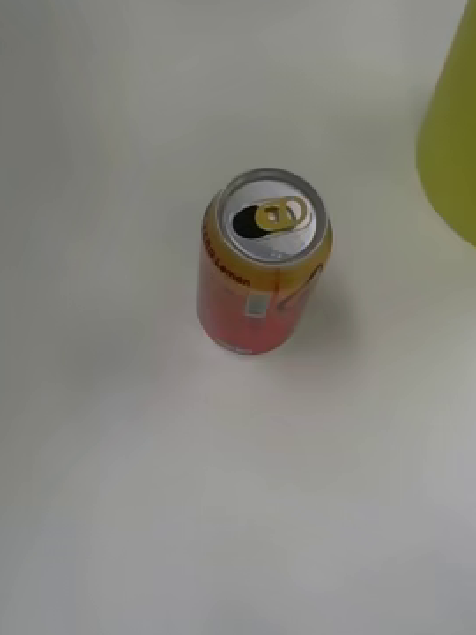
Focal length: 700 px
Does point (97, 341) sit beyond the 0.2 m mark from the camera?
yes
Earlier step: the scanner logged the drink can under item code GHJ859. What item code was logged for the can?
GHJ859
So how far away from us is point (342, 284) in this picture? Reply in plain English.
The camera's distance to point (342, 284) comes out to 0.462 m.
Find the distance between point (275, 189) and the camera. Reply in plain English.
Looking through the camera, point (275, 189) is about 0.338 m away.
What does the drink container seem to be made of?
Metal, likely aluminium
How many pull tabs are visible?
One
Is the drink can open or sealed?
Open
